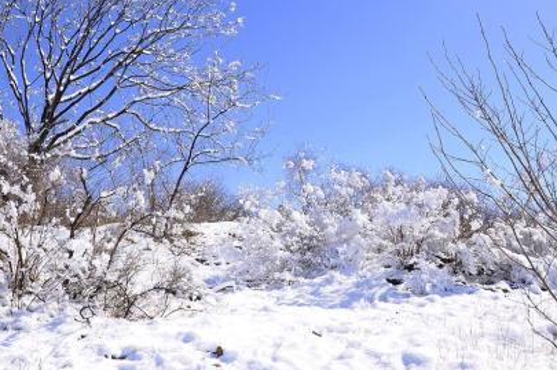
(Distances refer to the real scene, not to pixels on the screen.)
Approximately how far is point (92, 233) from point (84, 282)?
1.05 metres

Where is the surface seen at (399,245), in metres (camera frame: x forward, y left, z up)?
(9.30, -2.21, -1.12)

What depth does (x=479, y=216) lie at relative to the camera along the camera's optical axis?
10227 millimetres

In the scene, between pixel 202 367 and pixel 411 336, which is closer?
pixel 202 367

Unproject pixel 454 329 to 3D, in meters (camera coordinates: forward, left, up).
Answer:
(6.09, -2.10, -1.74)

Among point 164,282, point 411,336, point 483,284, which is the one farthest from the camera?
point 483,284

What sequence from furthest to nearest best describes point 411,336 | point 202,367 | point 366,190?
point 366,190 > point 411,336 > point 202,367

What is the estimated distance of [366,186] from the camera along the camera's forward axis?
14.7 m

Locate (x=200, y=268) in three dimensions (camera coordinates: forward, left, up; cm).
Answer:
(947, 151, -161)

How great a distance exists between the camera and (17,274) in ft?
19.8

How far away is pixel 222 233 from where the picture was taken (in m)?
13.0

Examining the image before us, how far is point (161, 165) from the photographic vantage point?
43.1 feet

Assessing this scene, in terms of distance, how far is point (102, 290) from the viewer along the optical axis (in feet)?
21.3

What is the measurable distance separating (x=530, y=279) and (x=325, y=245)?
3.59m

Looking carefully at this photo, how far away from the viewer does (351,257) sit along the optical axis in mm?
9294

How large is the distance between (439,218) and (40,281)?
688 centimetres

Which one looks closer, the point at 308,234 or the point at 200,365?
the point at 200,365

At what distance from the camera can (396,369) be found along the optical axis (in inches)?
195

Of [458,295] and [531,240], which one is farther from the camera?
[531,240]

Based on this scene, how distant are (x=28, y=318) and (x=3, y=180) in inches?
70.4

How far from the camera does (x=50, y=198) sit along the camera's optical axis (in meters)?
7.56

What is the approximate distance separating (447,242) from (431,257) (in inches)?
21.5

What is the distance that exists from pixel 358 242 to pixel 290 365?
183 inches
